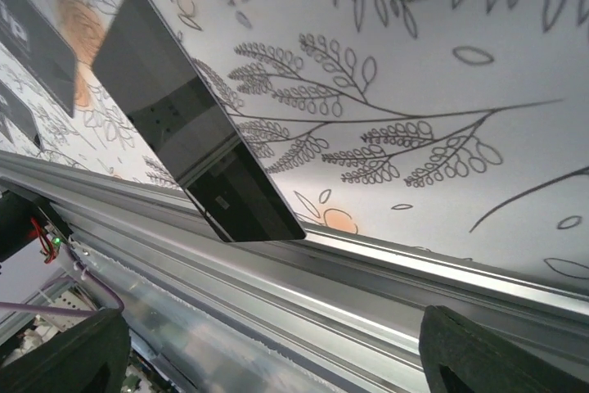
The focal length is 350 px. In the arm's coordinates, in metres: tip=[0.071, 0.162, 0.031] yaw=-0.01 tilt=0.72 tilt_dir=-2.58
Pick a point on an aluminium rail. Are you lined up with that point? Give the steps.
Aluminium rail: at (380, 270)
Going straight down, the gripper lands at: (332, 252)
Offset right in the image ≈ 0.015 m
Offset up in the image ≈ -0.001 m
Image right, in the arm's axes = (cos(yaw), sin(yaw)) = (cos(-0.01), sin(-0.01)) = (1.000, -0.010)
Image up, in the arm's axes = (-sin(yaw), cos(yaw)) = (0.010, 1.000)
Move = offset right * image right + offset up * image up = 0.015 * (1.000, -0.010) + (-0.001) * (0.010, 1.000) = (0.015, -0.001) m
Target = tip + move = (0.071, 0.162) + (0.015, -0.001) = (0.086, 0.161) m
Length of the move = sqrt(0.015^2 + (-0.001)^2) = 0.015 m
Lined up (within 0.02 m)? 0.015 < 0.02, so yes
